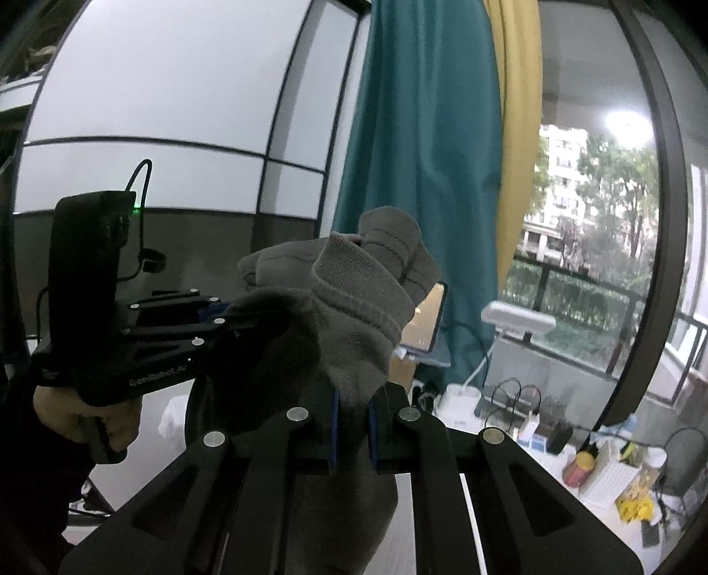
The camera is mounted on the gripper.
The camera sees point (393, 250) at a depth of 11.3 cm.
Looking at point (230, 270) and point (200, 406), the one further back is point (230, 270).
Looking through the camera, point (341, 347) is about 10.1 cm away.
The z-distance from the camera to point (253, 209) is 54.0 cm.
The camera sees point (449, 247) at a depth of 54.2 cm.
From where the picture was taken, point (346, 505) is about 7.6 cm away.
